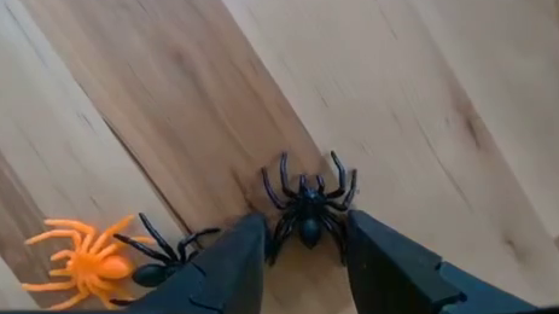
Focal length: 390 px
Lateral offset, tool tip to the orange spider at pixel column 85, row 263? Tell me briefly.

My estimate is 5.4 cm to the left.

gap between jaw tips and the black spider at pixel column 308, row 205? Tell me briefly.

It's 1.6 cm.

